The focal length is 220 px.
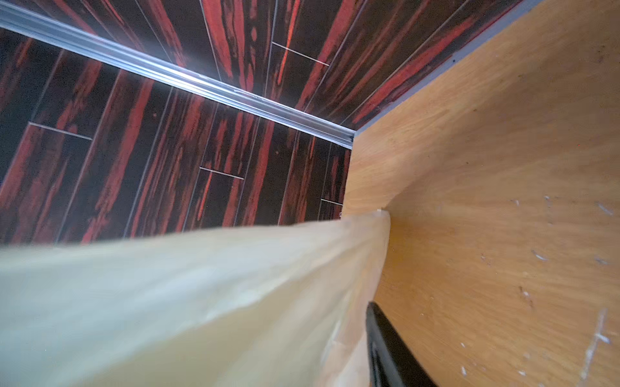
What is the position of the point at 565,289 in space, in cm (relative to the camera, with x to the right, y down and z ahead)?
(18.6, 6.9, 16.2)

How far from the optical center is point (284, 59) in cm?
41.9

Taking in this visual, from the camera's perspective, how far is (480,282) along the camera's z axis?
218 mm

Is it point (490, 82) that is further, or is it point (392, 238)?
point (392, 238)

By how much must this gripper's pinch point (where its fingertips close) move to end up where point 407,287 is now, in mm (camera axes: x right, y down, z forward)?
(129, 78, 214)

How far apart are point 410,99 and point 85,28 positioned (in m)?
0.70

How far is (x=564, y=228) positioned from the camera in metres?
0.17

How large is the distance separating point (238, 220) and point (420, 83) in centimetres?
50.9

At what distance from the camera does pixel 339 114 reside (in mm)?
587

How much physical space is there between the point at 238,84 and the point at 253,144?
0.15 meters

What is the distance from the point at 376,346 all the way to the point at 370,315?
0.01m

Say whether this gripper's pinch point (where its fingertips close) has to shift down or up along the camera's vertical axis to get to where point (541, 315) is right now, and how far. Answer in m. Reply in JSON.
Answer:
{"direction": "down", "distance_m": 0.042}

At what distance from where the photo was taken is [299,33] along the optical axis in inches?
13.97

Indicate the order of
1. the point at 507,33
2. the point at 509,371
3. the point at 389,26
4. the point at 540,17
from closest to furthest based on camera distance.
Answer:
the point at 509,371, the point at 540,17, the point at 507,33, the point at 389,26

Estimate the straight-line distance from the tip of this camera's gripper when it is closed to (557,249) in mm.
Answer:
206

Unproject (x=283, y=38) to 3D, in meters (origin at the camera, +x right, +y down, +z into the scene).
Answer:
(-0.058, -0.245, 0.371)

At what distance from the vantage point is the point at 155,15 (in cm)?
38.3

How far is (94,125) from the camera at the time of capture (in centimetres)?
49.9

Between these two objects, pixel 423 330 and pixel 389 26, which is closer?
pixel 423 330

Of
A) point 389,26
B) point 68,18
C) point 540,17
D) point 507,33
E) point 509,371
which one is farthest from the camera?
point 68,18

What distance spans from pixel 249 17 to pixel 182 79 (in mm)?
309

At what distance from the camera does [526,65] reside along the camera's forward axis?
0.732ft

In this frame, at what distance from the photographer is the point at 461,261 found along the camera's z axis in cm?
24.2

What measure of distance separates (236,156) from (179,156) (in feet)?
0.45

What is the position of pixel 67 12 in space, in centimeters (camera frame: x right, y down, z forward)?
(-49.7, -33.2, 43.0)

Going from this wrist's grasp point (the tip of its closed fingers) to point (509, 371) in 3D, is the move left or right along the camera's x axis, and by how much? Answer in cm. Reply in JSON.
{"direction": "right", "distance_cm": 16.3}

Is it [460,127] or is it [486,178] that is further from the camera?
[460,127]
